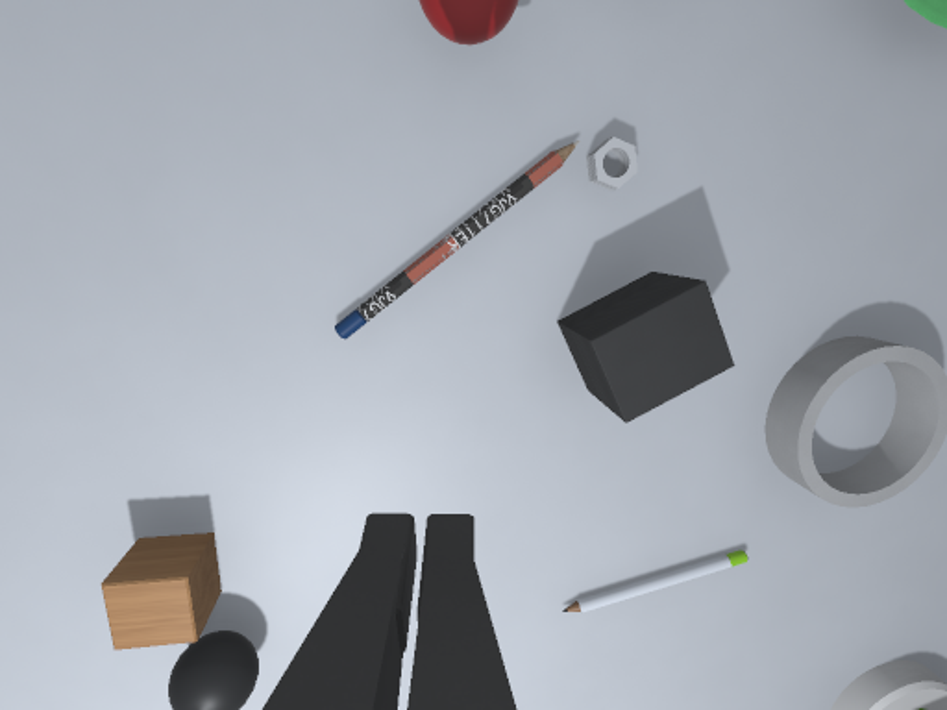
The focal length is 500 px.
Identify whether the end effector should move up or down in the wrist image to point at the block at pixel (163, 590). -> down
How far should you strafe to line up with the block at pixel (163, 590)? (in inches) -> left by 4.9 inches
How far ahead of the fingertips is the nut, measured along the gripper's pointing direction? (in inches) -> 6.9 inches
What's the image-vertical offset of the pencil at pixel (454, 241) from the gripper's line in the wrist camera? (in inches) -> up by 0.3 inches
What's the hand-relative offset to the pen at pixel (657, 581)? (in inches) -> right by 4.6 inches, then down by 7.2 inches, then forward by 4.5 inches
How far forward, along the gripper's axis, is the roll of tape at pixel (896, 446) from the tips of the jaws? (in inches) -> 6.1 inches
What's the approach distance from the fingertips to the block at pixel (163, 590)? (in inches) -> 2.5 inches
